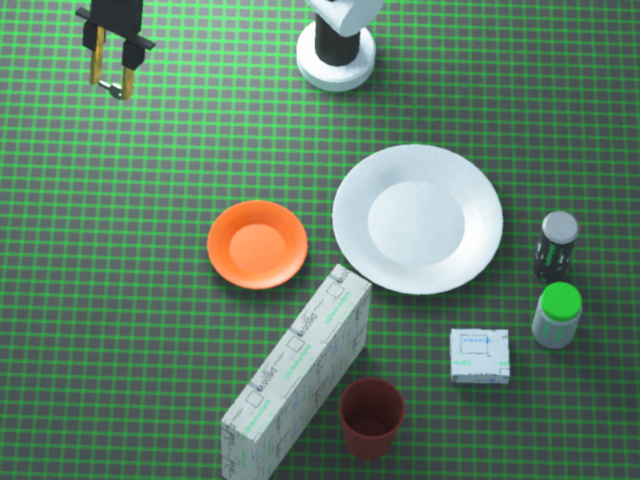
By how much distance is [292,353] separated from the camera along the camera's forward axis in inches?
113.36

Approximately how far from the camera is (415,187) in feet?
10.59

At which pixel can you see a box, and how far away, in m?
(296,378), 2.862 m

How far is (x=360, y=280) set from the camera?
9.626 ft

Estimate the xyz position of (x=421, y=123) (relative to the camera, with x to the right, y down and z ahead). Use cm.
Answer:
(15.6, -17.9, 328.6)

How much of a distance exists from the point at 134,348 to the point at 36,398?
15.8cm

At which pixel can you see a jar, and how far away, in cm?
[557,315], 302.5 cm

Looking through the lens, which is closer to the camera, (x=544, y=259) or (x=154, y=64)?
(x=544, y=259)

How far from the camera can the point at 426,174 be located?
10.616 ft

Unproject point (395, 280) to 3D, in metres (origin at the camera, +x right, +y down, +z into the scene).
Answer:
(0.111, 0.059, 3.141)

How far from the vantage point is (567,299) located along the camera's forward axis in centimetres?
303.7

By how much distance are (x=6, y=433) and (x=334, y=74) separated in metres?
0.75

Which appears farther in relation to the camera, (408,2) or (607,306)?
(408,2)

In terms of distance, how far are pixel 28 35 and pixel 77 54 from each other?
0.09 meters

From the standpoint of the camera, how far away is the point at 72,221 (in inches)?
125.53

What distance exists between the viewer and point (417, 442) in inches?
119.62

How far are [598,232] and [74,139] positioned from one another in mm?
805

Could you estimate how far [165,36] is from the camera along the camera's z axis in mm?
3347
